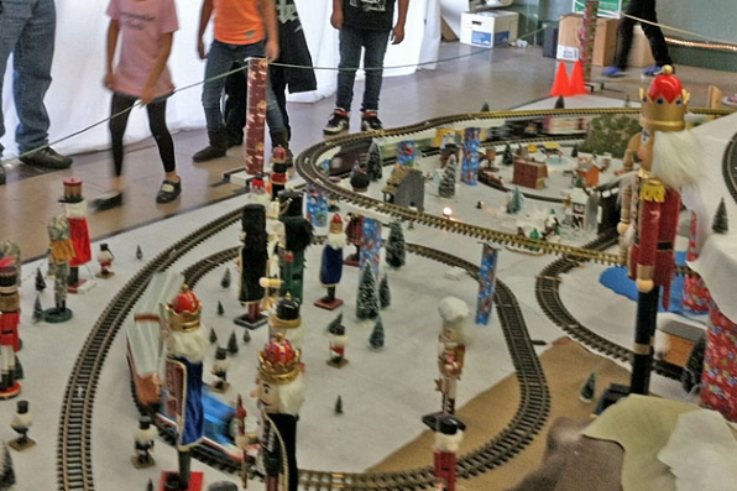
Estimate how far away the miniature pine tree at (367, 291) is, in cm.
577.7
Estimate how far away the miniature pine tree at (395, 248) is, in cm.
656.2
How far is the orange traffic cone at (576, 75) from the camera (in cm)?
1123.4
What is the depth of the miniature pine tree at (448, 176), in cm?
735.2
